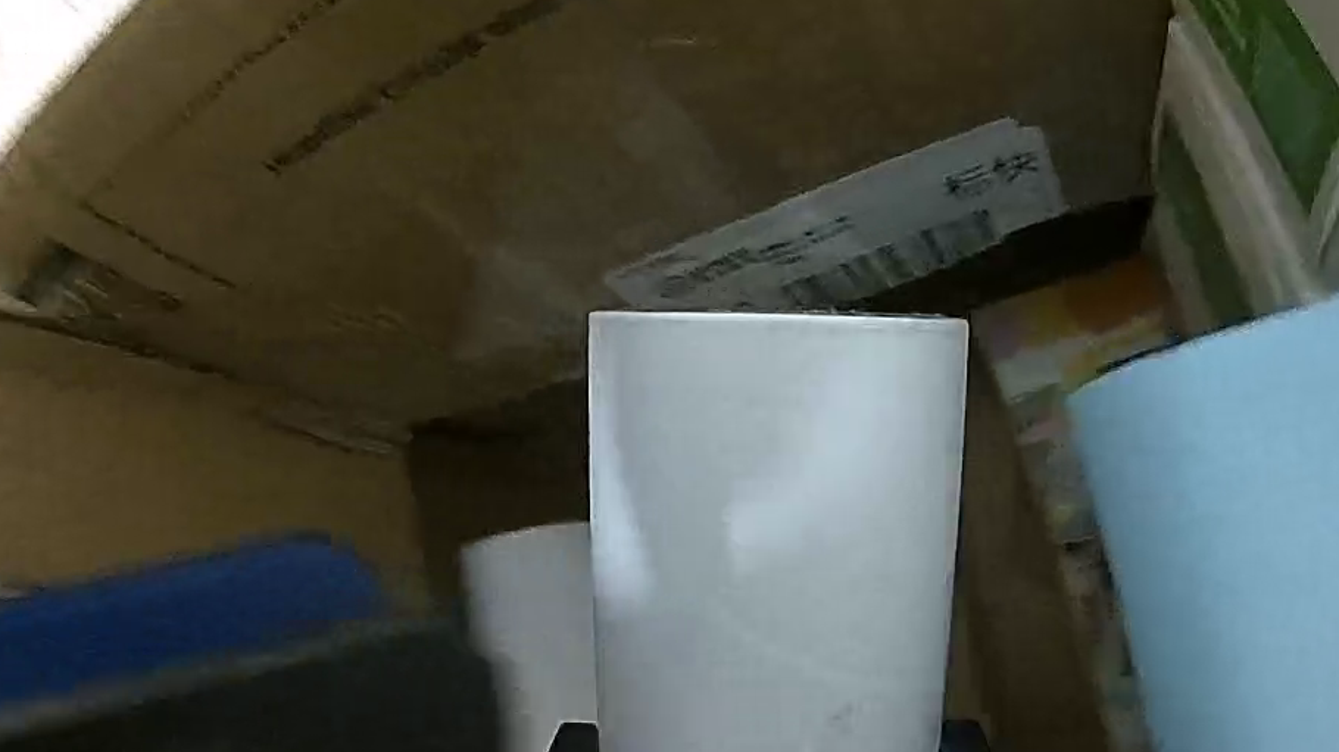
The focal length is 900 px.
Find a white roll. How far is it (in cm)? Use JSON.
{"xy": [774, 465], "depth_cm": 9.1}
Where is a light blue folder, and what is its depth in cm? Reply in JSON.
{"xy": [1323, 626], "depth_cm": 8.6}
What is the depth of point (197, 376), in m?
0.16
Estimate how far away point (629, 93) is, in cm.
13.1
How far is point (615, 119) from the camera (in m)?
0.14
